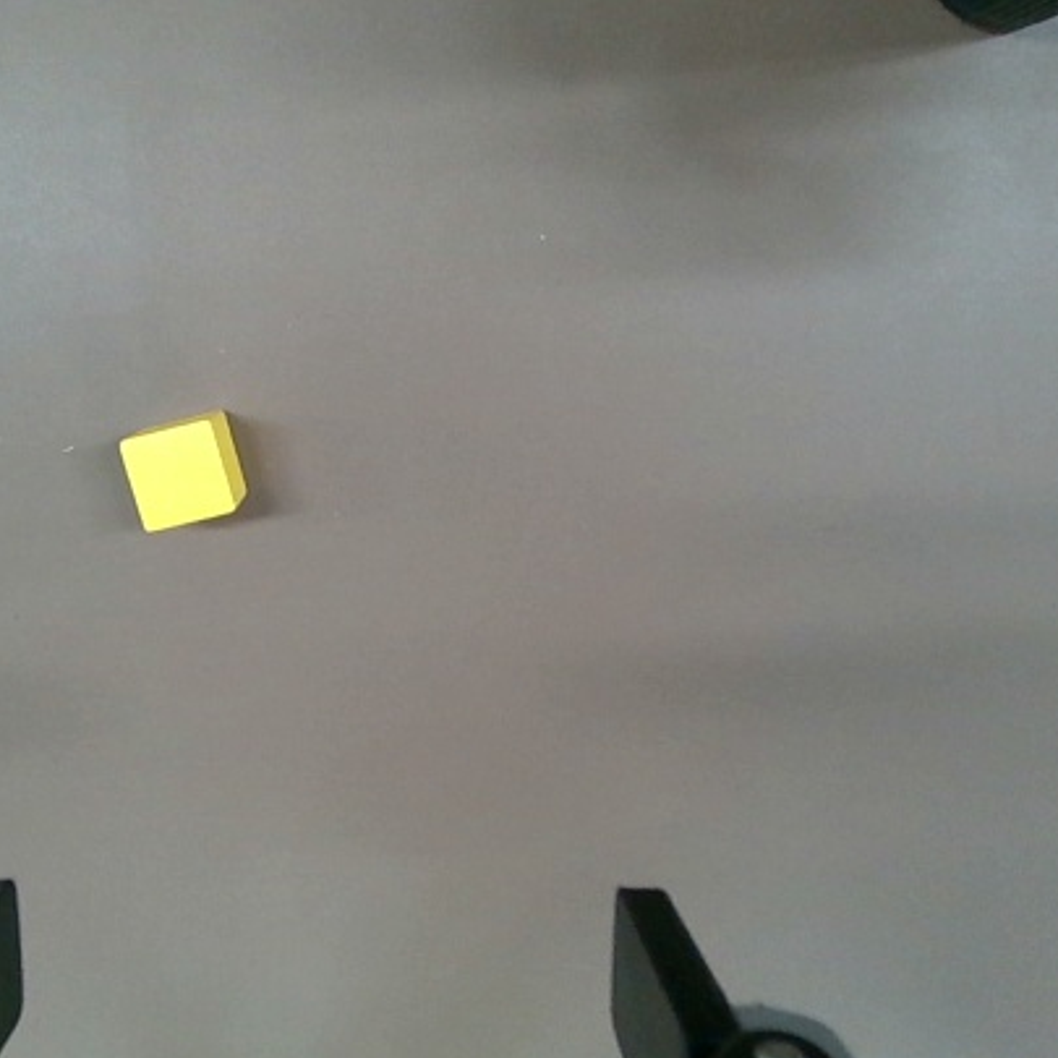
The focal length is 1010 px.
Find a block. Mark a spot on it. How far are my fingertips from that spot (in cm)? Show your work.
Where the fingertips would meet: pixel (326, 912), depth ≈ 16.4 cm
Block: pixel (184, 474), depth ≈ 51.4 cm
Ahead = object depth - fingertip depth = 51.4 - 16.4 = 35.0 cm
Right of the fingertips ≈ -9.5 cm
Down from the fingertips ≈ -9.6 cm
Distance = √(ahead² + right² + down²) = √(35.0² + (-9.5)² + (-9.6)²) = 37.5 cm
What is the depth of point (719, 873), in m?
0.619
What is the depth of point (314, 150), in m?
0.524
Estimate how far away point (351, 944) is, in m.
0.638
